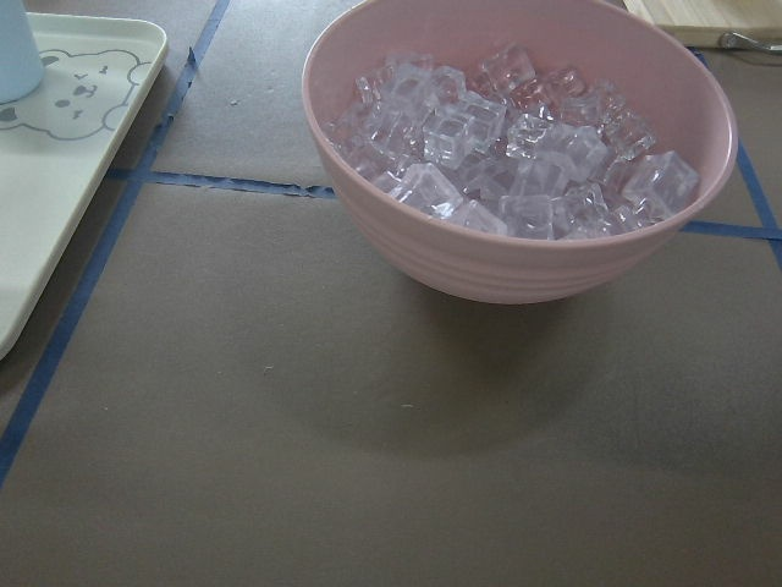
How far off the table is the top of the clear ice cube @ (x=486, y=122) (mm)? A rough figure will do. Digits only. 65
